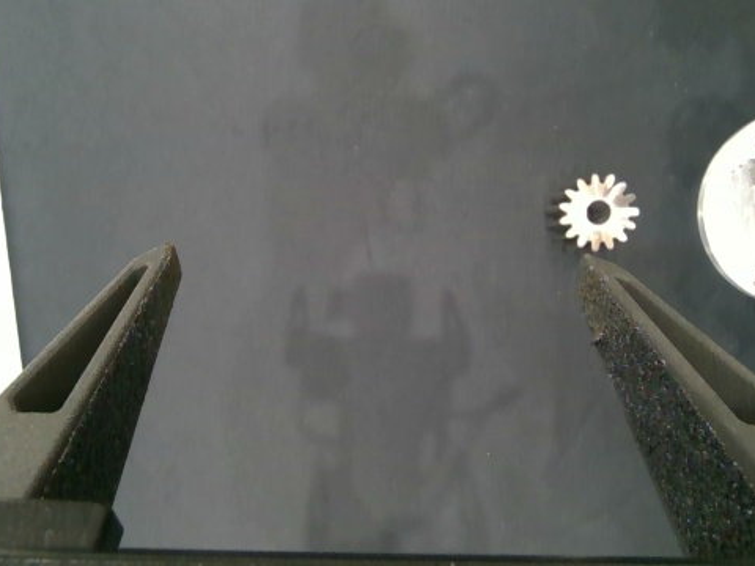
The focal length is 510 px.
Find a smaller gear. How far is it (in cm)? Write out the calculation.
Location: (598, 214)
Edges: (562, 213), (637, 213)
Size in the image = 637 − 562 = 75 px
True size ≈ 4.7 cm
Depth = focal length × true size ÷ size in the image = 510 × 4.7 ÷ 75 = 32.0 cm
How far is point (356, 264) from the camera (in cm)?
38.0
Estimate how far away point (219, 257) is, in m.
0.387
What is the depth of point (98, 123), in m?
0.389
